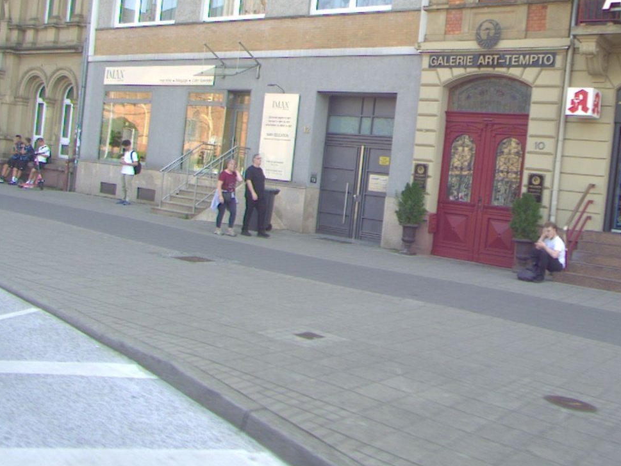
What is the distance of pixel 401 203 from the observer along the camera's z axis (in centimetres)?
1376

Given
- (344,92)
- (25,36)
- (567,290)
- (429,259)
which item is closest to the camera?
(567,290)

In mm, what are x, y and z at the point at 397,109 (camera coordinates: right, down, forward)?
(2053, -2806, 14770)

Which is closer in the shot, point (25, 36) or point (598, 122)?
point (598, 122)

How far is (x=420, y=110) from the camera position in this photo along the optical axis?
14.1 m

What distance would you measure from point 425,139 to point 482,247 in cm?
267

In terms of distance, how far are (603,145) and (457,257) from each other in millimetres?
4008

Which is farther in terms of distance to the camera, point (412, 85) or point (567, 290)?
point (412, 85)

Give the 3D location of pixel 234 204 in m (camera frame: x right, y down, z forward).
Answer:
(-1.59, -0.60, 14.50)

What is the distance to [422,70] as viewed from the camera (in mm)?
14076

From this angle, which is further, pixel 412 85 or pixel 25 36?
pixel 25 36

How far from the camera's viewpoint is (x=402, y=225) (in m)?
13.9

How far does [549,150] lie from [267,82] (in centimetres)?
844

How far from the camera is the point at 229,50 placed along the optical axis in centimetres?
1861

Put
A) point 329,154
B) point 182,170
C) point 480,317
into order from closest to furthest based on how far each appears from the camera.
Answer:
1. point 480,317
2. point 329,154
3. point 182,170

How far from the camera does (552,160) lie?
12.1 m

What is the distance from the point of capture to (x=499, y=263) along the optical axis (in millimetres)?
13145

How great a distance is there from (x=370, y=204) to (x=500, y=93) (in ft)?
14.5

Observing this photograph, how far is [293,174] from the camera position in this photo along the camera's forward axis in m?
16.9

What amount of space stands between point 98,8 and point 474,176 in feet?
50.7

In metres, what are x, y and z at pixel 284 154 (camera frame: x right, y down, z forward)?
(-0.64, -2.01, 17.08)

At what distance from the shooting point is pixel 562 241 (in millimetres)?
11991

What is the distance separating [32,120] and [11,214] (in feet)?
41.7
